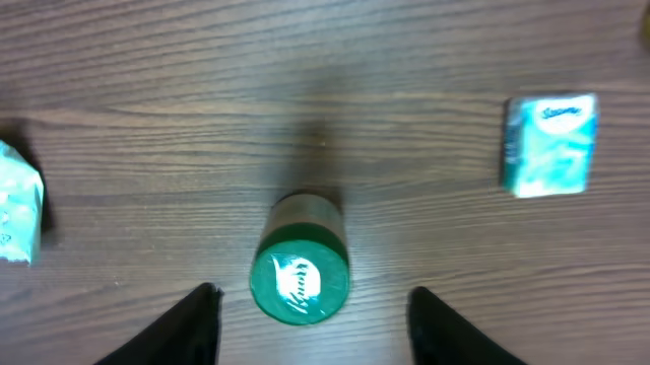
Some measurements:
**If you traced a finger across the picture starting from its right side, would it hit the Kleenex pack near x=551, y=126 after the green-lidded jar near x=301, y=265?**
no

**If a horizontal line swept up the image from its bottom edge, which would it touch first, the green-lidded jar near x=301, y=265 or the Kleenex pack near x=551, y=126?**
the green-lidded jar

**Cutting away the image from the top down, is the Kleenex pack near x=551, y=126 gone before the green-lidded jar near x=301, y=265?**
yes

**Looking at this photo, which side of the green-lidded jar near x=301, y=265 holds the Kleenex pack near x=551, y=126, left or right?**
right

